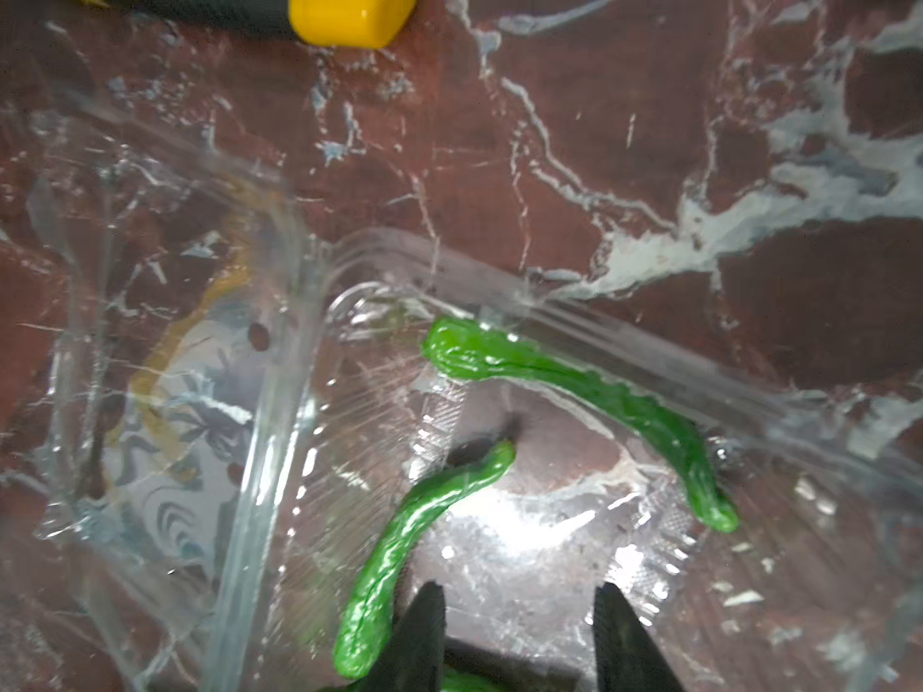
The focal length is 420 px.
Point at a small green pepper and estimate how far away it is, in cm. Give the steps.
Position in the image: (363, 634)
Edge pixels: (334, 659), (468, 466)
Size in pixels = sqrt((468 - 334)^2 + (659 - 466)^2) = 235 px
Actual size ≈ 8.3 cm
Depth = focal length * actual size / size in pixels = 420 * 8.3 / 235 = 14.8 cm
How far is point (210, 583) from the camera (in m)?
0.18
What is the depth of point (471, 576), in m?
0.16
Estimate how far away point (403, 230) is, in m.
0.14
